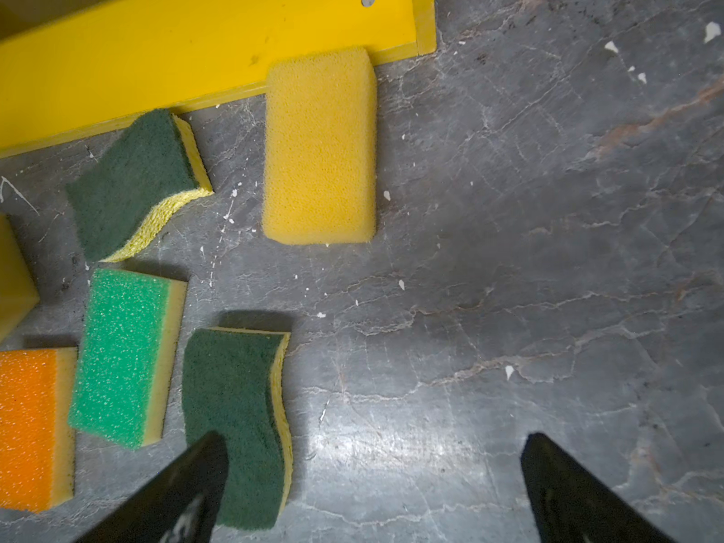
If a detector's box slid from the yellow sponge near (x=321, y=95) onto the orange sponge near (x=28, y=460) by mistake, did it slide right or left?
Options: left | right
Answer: left
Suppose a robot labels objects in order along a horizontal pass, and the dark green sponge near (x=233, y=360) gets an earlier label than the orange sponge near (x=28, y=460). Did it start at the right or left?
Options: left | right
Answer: right
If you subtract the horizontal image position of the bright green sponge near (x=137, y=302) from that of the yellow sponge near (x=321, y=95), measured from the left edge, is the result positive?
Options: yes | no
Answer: yes
